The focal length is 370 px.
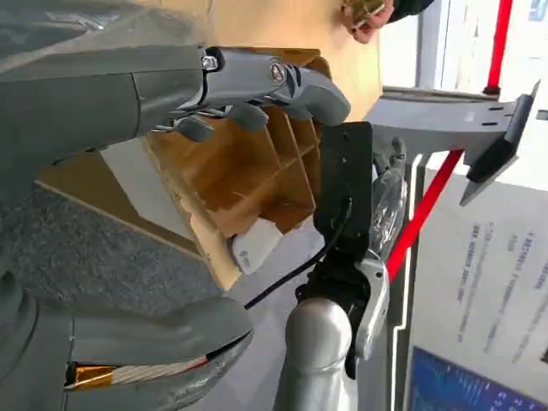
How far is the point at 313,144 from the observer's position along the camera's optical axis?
1.470 feet

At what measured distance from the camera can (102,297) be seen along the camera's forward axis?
3.707 feet

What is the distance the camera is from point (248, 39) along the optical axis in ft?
1.449

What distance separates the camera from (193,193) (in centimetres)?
42.7

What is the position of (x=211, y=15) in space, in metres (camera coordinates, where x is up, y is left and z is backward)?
(0.199, 0.066, -0.381)

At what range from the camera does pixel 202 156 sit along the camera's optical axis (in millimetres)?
417

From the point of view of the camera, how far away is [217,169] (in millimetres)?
441

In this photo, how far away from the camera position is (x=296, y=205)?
535 mm

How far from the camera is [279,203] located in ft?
1.752

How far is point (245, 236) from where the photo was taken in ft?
1.595
